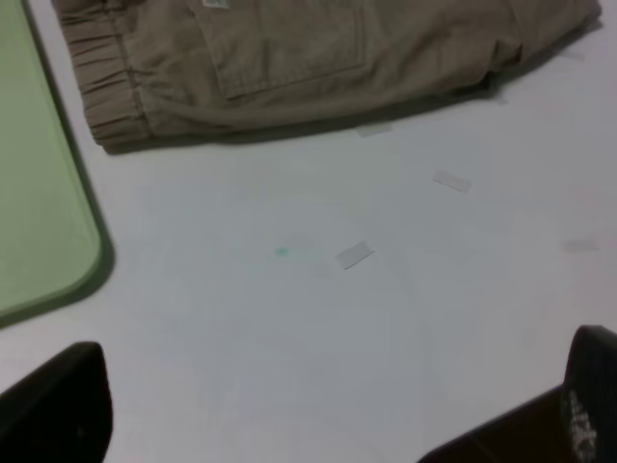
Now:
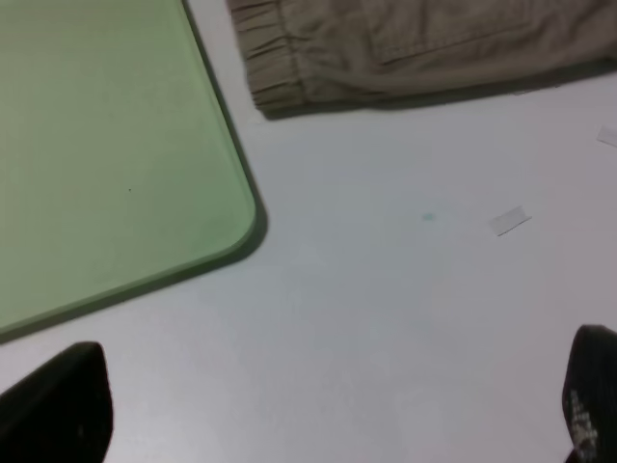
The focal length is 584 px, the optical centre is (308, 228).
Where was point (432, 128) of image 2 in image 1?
[279, 162]
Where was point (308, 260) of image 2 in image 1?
[157, 299]
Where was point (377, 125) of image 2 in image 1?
[226, 159]
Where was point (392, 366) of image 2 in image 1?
[244, 400]
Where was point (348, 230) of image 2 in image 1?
[198, 264]
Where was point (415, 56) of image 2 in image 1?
[260, 92]
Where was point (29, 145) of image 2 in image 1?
out of view
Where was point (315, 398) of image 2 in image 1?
[164, 443]
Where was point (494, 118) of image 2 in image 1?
[336, 151]
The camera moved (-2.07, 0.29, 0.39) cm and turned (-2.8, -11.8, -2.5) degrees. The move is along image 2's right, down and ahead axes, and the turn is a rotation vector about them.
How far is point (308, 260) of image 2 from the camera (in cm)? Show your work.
In image 1: (157, 299)
Lens distortion: small
Without the rotation = (157, 299) rotated by (2.8, 11.8, 2.5) degrees = (279, 265)
Parallax in x = 279 - 308 = -29 px
Pixels from centre = 279 - 308 = -29 px
Depth = (focal length × move right - pixels from centre × move ahead) / parallax = (584 × (-2.07) - (-29) × 0.39) / (-29) = (-1208.88 - (-11.31)) / (-29) = -1197.57 / (-29) = 41.3 cm
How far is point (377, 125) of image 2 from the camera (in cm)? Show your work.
In image 1: (226, 159)
Lens distortion: small
Without the rotation = (226, 159) rotated by (2.8, 11.8, 2.5) degrees = (350, 129)
Parallax in x = 350 - 377 = -27 px
Pixels from centre = 350 - 308 = 42 px
Depth = (focal length × move right - pixels from centre × move ahead) / parallax = (584 × (-2.07) - 42 × 0.39) / (-27) = (-1208.88 - 16.38) / (-27) = -1225.26 / (-27) = 45.4 cm
